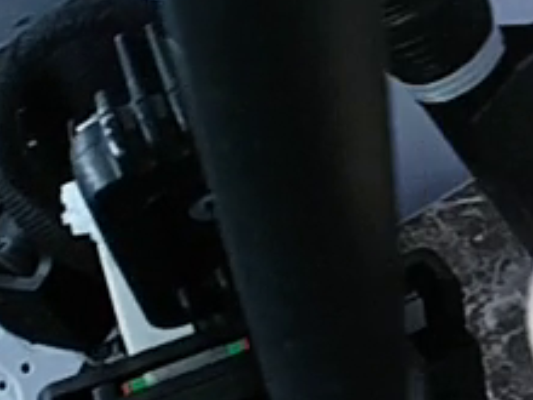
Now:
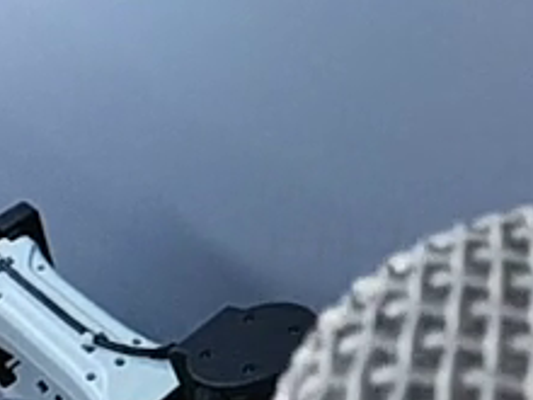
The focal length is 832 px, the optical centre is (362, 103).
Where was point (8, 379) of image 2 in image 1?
out of view
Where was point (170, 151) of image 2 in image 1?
out of view
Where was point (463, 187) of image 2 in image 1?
out of view
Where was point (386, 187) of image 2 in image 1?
out of view
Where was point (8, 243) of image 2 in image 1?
out of view
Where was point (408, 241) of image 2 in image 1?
out of view
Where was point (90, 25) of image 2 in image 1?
out of view
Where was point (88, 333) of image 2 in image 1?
out of view
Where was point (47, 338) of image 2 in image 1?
out of view
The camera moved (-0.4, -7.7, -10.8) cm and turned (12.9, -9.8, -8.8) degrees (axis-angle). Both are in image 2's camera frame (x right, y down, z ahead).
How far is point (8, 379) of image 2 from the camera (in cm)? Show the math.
Match in image 1: out of view, so can't triangulate
Depth by eye: about 51.8 cm
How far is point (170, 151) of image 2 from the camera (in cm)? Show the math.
Match in image 1: out of view, so can't triangulate
Depth by eye: about 70.9 cm
